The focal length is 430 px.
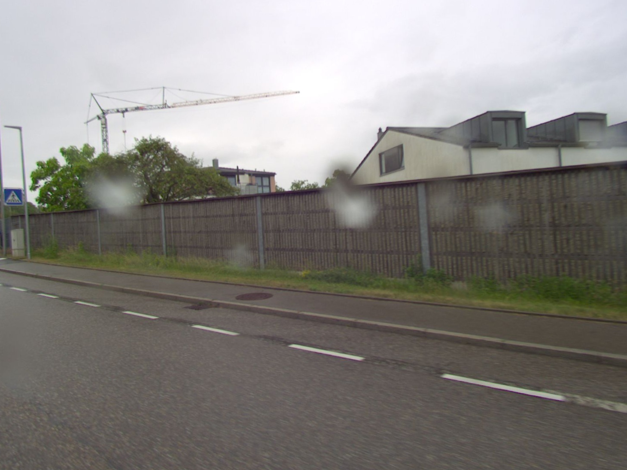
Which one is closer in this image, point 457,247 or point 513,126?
point 457,247

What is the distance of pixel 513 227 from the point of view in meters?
8.56

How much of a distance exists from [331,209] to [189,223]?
5.85m

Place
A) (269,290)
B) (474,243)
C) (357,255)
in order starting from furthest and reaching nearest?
(357,255) > (269,290) > (474,243)

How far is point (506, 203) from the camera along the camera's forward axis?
28.3ft

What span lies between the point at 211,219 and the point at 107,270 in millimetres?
4216

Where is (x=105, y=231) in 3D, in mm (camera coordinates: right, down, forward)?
(-9030, -142, 18010)

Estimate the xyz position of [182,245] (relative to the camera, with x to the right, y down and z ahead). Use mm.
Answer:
(-4648, 362, 14839)

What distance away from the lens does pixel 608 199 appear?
7.66 m

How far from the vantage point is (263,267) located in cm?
1229

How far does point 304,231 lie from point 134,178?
1112 centimetres

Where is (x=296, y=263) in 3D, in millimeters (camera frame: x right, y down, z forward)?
(-467, 753, 11627)

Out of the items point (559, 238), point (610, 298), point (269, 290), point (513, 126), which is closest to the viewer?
point (610, 298)

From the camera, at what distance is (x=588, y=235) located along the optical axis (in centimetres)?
787

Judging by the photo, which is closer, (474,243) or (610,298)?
(610,298)

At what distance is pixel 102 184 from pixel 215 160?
1165 inches

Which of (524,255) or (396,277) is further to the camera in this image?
(396,277)

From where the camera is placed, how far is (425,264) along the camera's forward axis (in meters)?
9.61

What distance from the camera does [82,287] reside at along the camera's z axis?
1165 centimetres

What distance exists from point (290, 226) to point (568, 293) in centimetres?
657

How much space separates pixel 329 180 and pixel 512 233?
90.9 feet

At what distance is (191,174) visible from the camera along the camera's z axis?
63.4ft

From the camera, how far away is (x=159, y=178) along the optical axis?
22.4 metres
